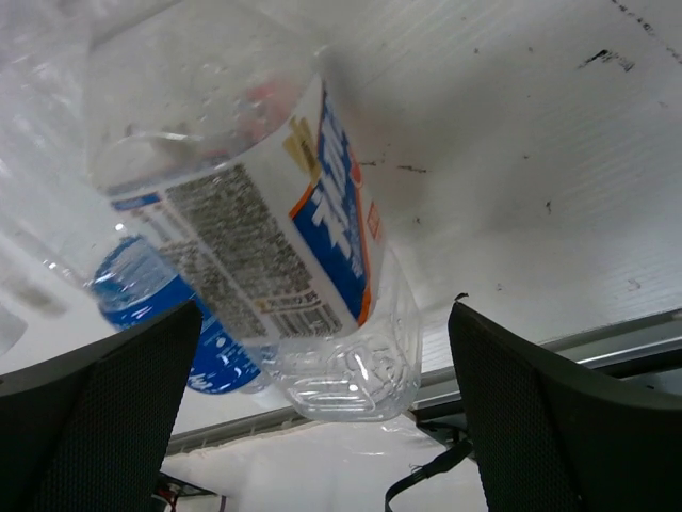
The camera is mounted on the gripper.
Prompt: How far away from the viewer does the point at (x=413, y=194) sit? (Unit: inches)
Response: The camera is 6.7 in from the point at (x=413, y=194).

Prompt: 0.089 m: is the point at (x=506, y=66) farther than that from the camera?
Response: yes

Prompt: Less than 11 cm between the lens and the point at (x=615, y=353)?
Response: no

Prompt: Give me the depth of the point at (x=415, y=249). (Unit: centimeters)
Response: Looks like 19.1 cm.

